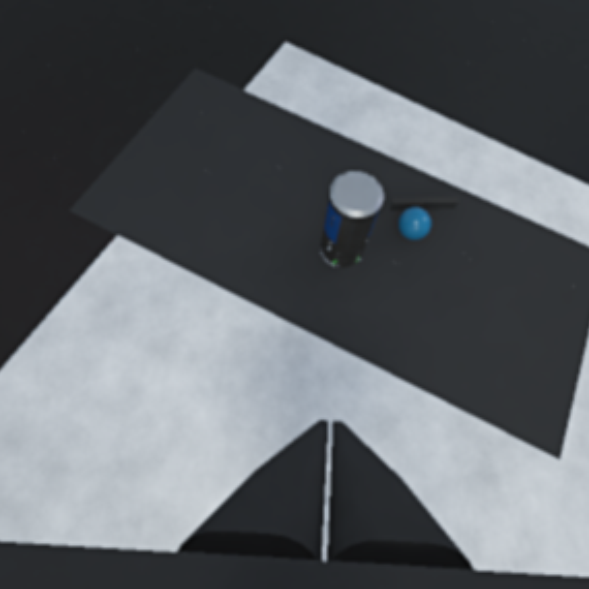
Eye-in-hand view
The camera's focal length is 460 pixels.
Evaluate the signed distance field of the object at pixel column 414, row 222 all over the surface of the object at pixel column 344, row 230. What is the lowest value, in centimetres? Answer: 4.9
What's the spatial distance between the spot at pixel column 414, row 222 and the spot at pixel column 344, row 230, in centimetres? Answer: 12.1
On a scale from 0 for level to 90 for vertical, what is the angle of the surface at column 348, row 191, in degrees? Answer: 1
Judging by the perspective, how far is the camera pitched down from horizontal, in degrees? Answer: 70
